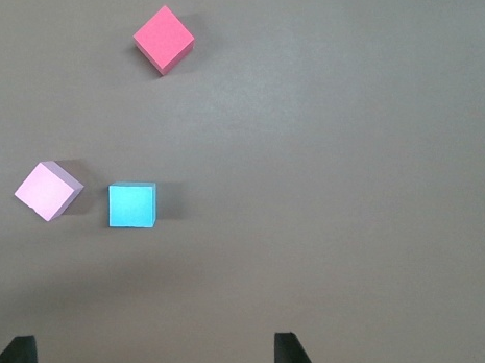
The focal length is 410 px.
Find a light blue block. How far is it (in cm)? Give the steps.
Position in the image: (131, 204)
Opposite edges: (108, 205), (156, 205)
Size in pixels = 156 - 108 = 48 px
Real size: about 6.7 cm
Distance = focal length * real size / size in pixels = 410 * 6.7 / 48 = 57.2 cm
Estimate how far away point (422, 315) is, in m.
0.645
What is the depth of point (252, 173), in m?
0.619
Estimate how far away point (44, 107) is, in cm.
60.8
